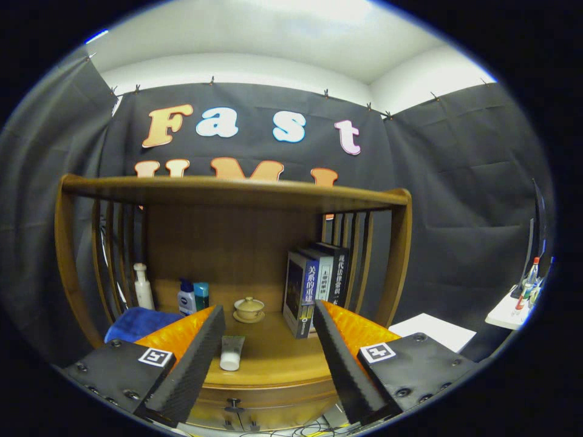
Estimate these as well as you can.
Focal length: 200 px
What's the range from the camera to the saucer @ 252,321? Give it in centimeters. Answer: 47.4 cm
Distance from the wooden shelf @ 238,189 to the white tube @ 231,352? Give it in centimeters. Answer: 37.2 cm
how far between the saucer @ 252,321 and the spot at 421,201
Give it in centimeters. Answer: 127.3 cm
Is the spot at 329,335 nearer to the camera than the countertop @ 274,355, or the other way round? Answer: The spot at 329,335
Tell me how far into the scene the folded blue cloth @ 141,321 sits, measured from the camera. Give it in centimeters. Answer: 28.7 cm
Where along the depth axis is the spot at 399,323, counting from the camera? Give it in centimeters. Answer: 66.7 cm
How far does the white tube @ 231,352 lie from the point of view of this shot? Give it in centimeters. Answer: 30.8 cm
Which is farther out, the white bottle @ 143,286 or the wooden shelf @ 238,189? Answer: The white bottle
